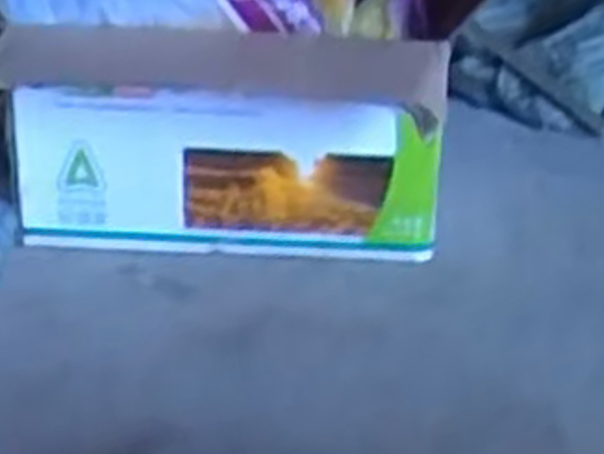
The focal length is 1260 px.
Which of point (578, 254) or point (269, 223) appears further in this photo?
point (578, 254)

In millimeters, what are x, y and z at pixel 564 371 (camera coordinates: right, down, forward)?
(258, 142, 1235)

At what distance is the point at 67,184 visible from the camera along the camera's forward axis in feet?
4.26

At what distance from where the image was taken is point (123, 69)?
114.1cm

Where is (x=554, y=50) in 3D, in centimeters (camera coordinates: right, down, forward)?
(34.9, -24.2, 175.8)

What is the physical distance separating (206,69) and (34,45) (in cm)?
16.4

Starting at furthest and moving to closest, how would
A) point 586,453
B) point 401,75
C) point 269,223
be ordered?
point 269,223 > point 401,75 > point 586,453

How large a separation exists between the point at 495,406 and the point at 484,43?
2.483 feet

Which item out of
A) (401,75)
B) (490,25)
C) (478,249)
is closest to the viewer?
(401,75)

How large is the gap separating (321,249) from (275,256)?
52 mm

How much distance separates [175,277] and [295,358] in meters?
0.16

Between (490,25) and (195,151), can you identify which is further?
(490,25)

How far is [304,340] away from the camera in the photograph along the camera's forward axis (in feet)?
4.16

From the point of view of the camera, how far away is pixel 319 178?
129.7 centimetres

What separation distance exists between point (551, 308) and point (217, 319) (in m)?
0.37

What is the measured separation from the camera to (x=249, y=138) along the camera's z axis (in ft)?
4.21

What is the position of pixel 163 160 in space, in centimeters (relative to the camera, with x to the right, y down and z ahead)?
(-14.1, -6.8, 128.6)

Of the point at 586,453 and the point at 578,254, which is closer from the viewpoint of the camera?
the point at 586,453

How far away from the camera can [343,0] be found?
4.212 feet

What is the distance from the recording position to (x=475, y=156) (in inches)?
64.77

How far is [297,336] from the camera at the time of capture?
127.1cm

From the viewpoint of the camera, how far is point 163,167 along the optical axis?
1.29m

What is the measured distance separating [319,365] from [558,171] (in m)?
0.57
